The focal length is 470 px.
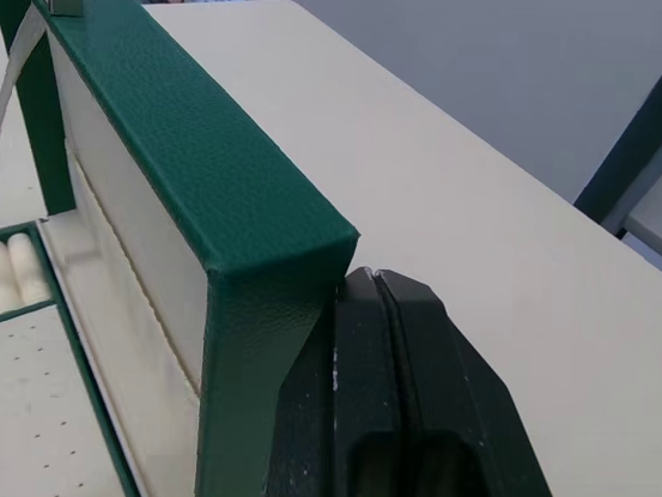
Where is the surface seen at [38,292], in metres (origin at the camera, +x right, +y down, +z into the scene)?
(-0.166, 0.025, 0.265)

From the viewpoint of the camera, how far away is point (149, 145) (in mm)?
98

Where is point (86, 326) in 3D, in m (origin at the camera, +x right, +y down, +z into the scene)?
(-0.130, 0.041, 0.249)

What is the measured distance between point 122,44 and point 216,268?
0.311 ft

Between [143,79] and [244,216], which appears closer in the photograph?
[244,216]

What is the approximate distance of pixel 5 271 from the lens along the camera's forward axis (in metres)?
0.273

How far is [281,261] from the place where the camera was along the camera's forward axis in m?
0.078

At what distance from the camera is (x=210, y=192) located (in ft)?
0.289

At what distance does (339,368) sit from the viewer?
64mm

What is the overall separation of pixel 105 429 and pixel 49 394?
3.4cm

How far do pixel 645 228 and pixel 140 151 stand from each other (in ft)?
2.872

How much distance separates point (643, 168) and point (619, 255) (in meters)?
0.344

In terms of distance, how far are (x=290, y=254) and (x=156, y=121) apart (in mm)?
52

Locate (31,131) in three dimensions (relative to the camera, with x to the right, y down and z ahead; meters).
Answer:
(-0.147, -0.058, 0.228)

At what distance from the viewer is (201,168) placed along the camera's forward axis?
0.094m

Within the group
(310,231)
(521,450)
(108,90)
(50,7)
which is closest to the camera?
(521,450)

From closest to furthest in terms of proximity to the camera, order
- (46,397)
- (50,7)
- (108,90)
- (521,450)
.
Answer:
(521,450), (108,90), (50,7), (46,397)

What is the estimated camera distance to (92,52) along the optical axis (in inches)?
5.01

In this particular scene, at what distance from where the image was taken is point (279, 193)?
0.296 ft

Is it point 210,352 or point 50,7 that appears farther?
point 50,7

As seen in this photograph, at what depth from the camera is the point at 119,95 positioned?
113 mm

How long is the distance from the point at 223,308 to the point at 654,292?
48.2 cm

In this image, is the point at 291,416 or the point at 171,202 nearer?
the point at 291,416
